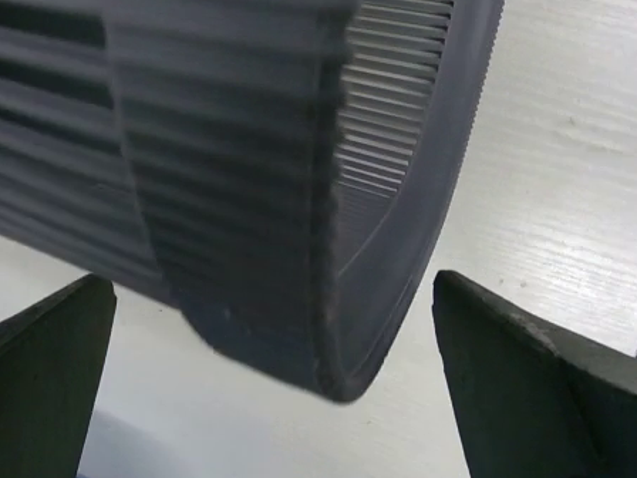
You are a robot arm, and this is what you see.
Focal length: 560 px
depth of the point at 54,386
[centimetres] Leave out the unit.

10.8

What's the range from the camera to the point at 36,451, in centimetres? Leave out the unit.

10.0

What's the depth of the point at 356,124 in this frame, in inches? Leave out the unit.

10.6

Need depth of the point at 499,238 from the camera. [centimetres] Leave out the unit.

27.3

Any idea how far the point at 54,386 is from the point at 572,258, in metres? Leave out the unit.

0.235

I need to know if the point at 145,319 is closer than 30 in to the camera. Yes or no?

yes

